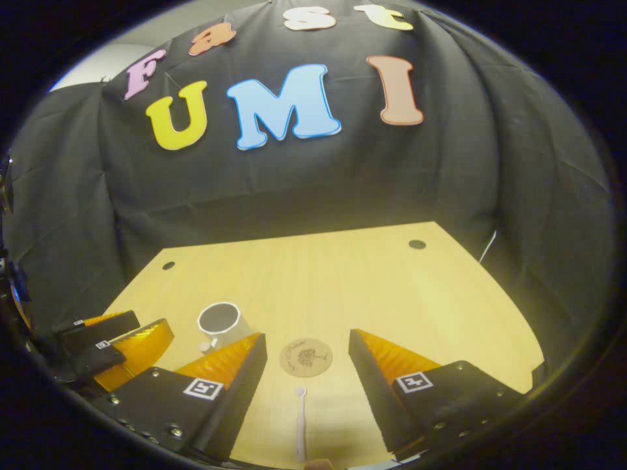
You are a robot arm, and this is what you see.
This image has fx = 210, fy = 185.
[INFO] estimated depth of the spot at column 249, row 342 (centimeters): 12.2
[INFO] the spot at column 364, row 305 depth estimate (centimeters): 36.1
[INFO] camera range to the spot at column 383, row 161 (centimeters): 61.4
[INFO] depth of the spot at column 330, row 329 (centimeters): 31.6
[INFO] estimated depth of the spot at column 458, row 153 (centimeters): 53.7
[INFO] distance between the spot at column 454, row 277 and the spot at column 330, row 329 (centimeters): 31.0
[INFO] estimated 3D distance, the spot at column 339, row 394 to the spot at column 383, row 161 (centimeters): 68.0
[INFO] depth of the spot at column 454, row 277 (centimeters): 38.9
